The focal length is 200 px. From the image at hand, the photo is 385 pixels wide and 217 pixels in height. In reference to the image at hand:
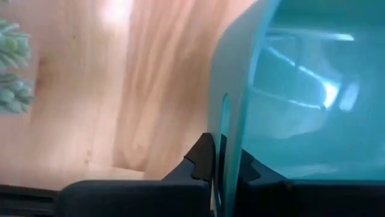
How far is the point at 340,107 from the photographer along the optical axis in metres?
0.15

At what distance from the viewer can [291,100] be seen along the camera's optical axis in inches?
5.49

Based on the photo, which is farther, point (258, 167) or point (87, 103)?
point (87, 103)

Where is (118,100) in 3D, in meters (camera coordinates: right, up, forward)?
(-0.058, 0.007, 0.149)

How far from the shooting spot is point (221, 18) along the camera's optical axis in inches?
5.71

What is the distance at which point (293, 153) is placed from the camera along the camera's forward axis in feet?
0.49

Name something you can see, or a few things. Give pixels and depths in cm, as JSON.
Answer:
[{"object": "teal bin", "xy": [300, 102], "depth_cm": 14.1}]

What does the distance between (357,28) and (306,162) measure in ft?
0.33

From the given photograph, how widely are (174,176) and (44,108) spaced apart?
5.12 inches

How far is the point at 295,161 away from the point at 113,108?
5.84 inches

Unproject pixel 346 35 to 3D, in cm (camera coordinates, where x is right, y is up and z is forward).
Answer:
(10.1, 5.0, 12.8)

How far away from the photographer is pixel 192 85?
15.8 centimetres

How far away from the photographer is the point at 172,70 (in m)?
0.15

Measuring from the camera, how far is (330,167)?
157 mm

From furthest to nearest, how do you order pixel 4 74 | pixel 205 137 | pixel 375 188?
1. pixel 4 74
2. pixel 205 137
3. pixel 375 188

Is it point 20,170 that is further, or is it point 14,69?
point 20,170

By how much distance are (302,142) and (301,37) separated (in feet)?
0.25

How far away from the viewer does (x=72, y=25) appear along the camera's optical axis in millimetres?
127
